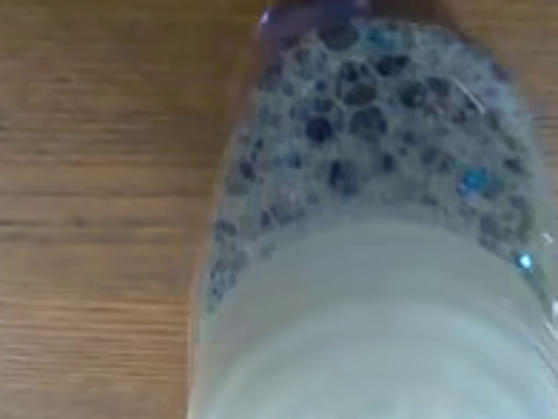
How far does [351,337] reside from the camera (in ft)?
0.30

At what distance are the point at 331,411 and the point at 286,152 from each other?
3.7 cm

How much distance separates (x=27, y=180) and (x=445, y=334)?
15.1 centimetres

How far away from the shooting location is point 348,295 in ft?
0.31

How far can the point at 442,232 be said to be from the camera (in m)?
0.10

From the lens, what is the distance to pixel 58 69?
0.21 m

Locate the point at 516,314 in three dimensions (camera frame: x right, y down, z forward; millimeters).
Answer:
(25, 11, 95)

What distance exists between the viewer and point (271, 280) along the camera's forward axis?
10.1cm

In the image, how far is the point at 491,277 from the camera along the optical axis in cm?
9.8

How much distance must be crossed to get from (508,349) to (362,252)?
1.8cm

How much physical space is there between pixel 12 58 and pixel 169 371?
8.5 centimetres

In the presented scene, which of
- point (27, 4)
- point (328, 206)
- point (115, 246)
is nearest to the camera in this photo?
point (328, 206)

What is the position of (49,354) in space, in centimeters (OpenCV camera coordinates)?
(-5.6, 3.6, 23.6)

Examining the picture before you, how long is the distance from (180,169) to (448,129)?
11.6 cm

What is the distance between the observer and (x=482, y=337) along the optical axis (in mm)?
91

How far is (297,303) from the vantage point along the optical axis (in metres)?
0.10

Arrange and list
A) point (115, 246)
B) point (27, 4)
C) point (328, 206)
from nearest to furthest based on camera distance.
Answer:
1. point (328, 206)
2. point (27, 4)
3. point (115, 246)

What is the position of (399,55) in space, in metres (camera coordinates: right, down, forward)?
(0.015, -0.018, 0.110)

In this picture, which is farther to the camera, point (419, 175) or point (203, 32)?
point (203, 32)

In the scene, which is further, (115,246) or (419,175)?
(115,246)

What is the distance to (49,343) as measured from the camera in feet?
0.77

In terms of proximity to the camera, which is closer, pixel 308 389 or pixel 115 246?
pixel 308 389
